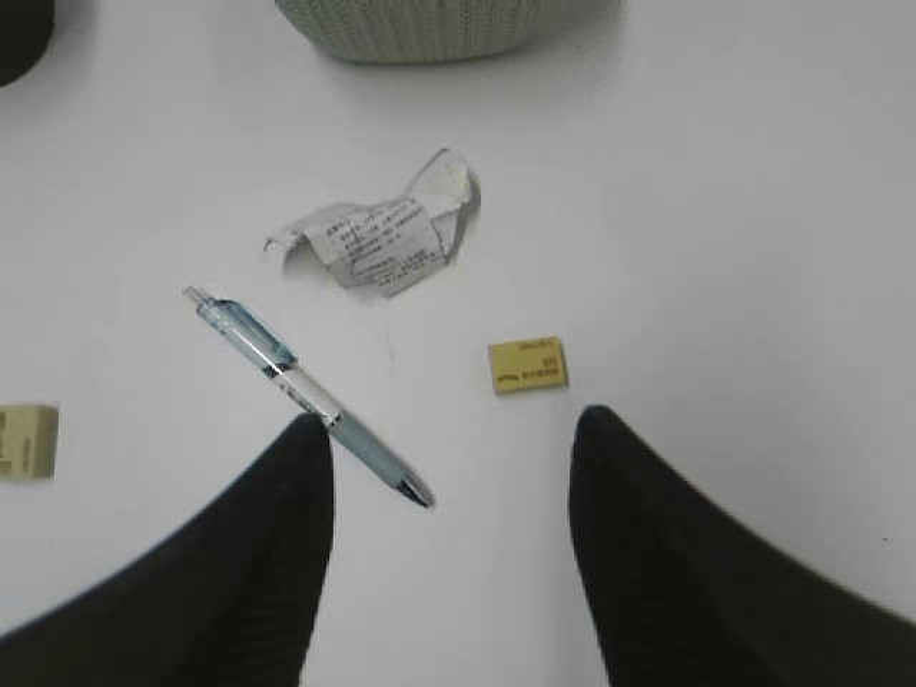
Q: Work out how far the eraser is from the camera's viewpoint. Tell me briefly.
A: About 12.1 in from the camera.
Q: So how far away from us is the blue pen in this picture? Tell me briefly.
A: The blue pen sits about 12.2 in away.
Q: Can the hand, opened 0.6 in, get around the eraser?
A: No
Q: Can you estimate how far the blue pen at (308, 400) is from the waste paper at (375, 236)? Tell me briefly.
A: Close to 3.1 in.
